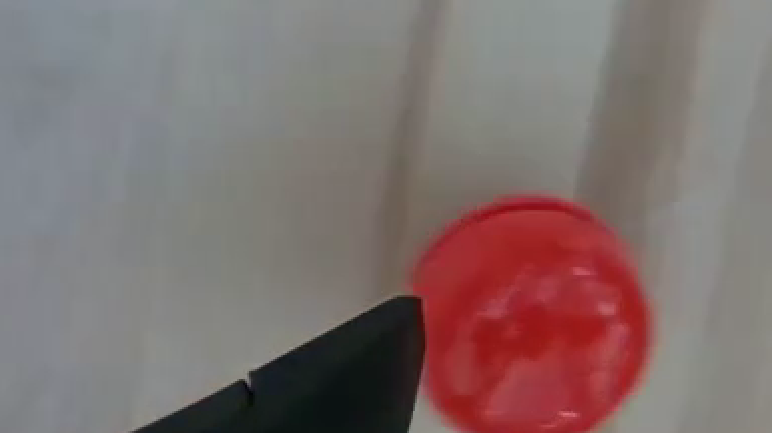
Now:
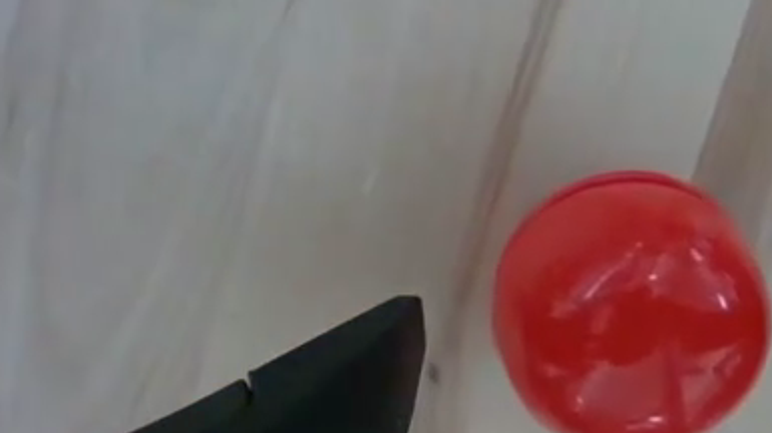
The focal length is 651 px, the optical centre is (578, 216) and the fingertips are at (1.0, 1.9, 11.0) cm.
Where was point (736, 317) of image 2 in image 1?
[619, 320]
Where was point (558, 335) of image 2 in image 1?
[469, 354]
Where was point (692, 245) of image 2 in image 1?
[576, 263]
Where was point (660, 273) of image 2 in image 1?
[551, 291]
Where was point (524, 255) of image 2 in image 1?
[438, 278]
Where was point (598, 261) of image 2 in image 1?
[500, 283]
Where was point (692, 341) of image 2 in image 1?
[583, 347]
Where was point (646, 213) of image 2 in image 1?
[535, 238]
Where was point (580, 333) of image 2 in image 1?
[489, 349]
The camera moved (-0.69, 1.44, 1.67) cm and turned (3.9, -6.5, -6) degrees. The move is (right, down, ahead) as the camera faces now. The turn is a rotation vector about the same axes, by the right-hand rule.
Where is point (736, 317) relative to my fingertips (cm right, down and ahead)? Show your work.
In image 1: (619, 320)
Lens distortion: small
Corrected for the turn = (619, 320) rotated by (-3.9, 6.5, 6) degrees = (681, 375)
Shift in y = 375 - 317 = 58 px
Pixels from centre = 375 - 216 = 159 px
Depth = (focal length * move down - pixels from centre * move ahead) / shift = (651 * 1.44 - 159 * 1.67) / 58 = (937.44 - 265.53) / 58 = 671.91 / 58 = 11.6 cm
Right of the camera = (x - centre x) * depth / focal length = (736 - 578) * 11.6 / 651 = 2.8 cm
Down from the camera = (y - centre y) * depth / focal length = (317 - 216) * 11.6 / 651 = 1.8 cm
From the fingertips = (right, down, depth) - fingertips = (2.8, 1.8, 11.6) - (1.0, 1.9, 11.0) = (1.8, -0.1, 0.6) cm
Between the fingers? maybe
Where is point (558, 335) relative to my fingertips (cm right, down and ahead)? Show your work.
In image 1: (469, 354)
Lens distortion: small
Corrected for the turn = (469, 354) rotated by (-3.9, 6.5, 6) degrees = (526, 390)
Shift in y = 390 - 335 = 55 px
Pixels from centre = 390 - 216 = 174 px
Depth = (focal length * move down - pixels from centre * move ahead) / shift = (651 * 1.44 - 174 * 1.67) / 55 = (937.44 - 290.58) / 55 = 646.86 / 55 = 11.8 cm
Right of the camera = (x - centre x) * depth / focal length = (558 - 578) * 11.8 / 651 = -0.4 cm
Down from the camera = (y - centre y) * depth / focal length = (335 - 216) * 11.8 / 651 = 2.2 cm
From the fingertips = (right, down, depth) - fingertips = (-0.4, 2.2, 11.8) - (1.0, 1.9, 11.0) = (-1.4, 0.3, 0.8) cm
Between the fingers? maybe
